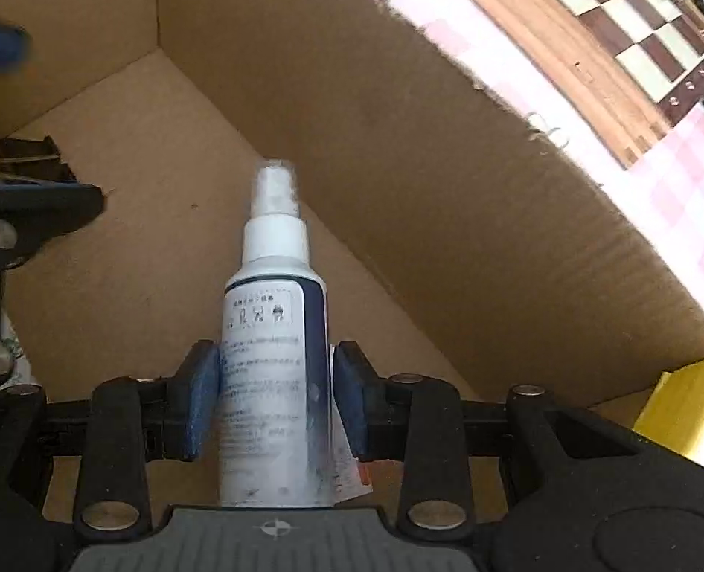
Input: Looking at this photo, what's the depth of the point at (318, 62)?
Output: 0.163m
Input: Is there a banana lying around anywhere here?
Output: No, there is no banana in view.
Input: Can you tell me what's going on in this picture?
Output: A black gripper with blue pads is positioned around a white spray bottle inside a cardboard box, with a checkered board on a pink and white cloth outside it.
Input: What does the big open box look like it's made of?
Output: It seems to be made of brown cardboard.
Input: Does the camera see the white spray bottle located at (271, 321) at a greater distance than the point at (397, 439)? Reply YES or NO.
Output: YES
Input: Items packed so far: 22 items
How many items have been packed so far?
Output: 22 items
